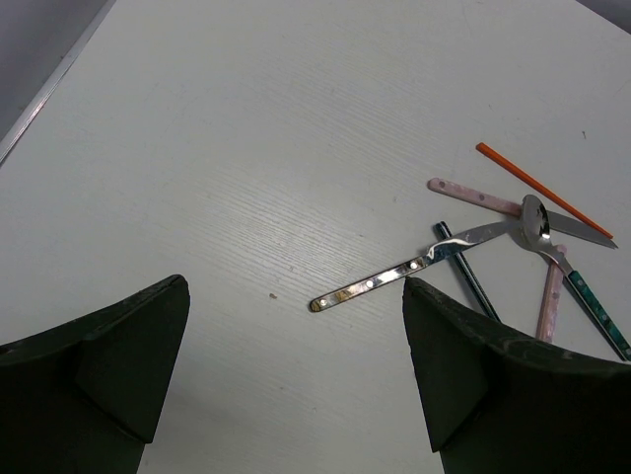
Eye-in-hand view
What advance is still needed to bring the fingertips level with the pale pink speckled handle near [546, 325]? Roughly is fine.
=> The pale pink speckled handle near [546, 325]: 10 centimeters.
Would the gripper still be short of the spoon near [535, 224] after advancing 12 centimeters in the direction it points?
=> yes
